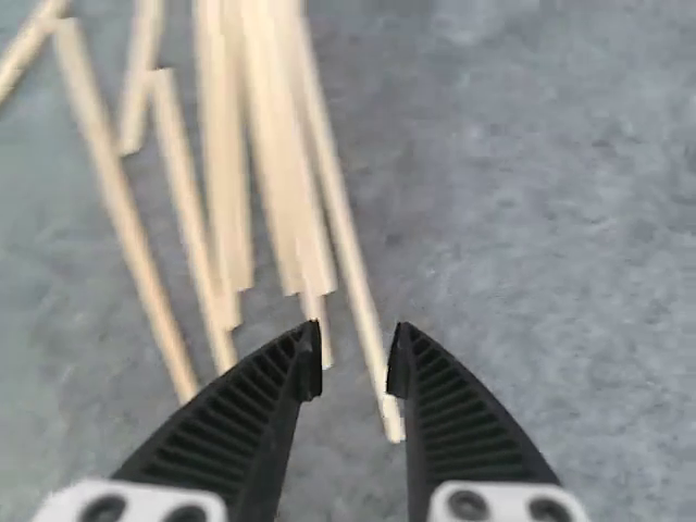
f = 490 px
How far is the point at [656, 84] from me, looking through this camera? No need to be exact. 18 cm.
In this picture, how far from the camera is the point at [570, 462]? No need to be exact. Around 18 cm.
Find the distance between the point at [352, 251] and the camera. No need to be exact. Looks like 18 cm.
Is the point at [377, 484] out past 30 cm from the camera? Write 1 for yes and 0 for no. 0
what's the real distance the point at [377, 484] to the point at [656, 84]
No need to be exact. Just about 18 cm.
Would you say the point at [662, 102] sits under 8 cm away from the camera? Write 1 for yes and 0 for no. 0
